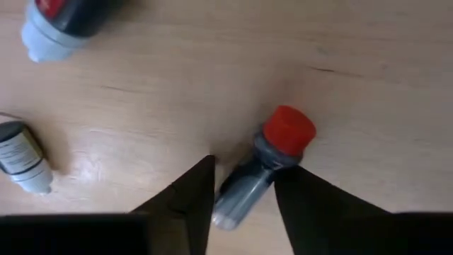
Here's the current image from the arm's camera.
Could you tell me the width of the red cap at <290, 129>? approximately 0.016m
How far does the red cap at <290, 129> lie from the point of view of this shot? approximately 0.078m
